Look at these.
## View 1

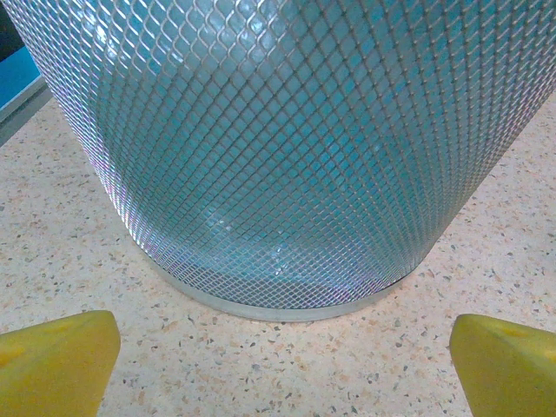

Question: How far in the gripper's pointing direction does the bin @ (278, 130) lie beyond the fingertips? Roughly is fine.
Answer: 2 centimetres.

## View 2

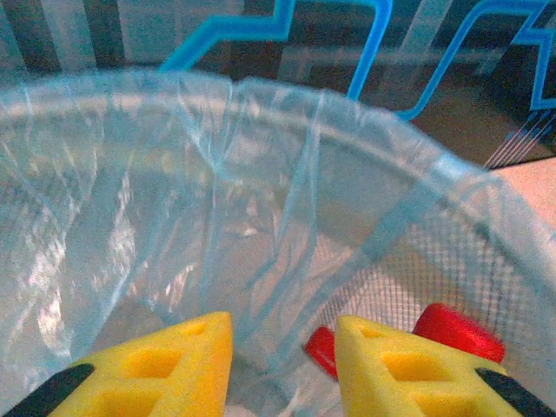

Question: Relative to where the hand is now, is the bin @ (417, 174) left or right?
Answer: Right.

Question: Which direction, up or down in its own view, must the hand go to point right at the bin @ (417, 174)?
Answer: Up.

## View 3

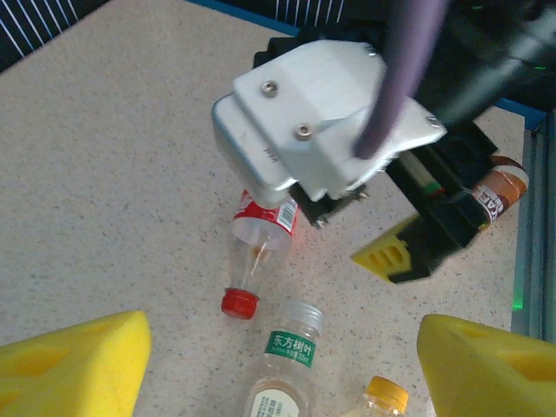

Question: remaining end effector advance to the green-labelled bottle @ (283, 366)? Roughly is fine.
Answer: 11 centimetres.

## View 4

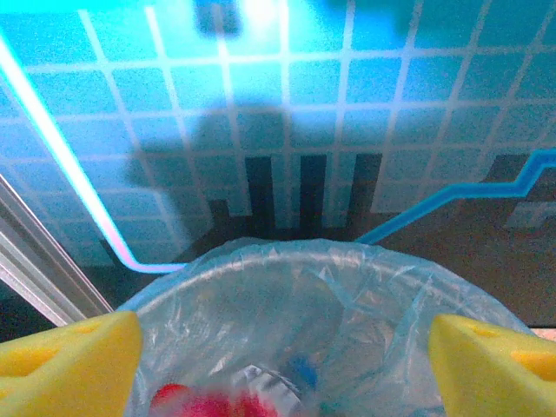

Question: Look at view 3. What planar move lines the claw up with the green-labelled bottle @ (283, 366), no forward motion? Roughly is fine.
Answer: 0 centimetres right; 15 centimetres down.

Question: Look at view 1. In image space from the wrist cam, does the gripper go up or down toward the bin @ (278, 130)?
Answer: Up.

